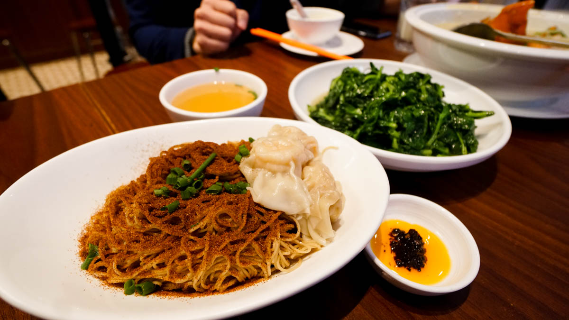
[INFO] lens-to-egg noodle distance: 21.7 cm
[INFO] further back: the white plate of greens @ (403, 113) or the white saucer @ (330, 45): the white saucer
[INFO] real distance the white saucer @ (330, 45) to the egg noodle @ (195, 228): 40.0 cm
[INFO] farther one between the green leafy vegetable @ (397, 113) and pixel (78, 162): the green leafy vegetable @ (397, 113)
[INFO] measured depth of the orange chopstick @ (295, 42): 48.5 cm
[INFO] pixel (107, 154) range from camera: 25.4 cm
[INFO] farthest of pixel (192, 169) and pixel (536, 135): pixel (536, 135)
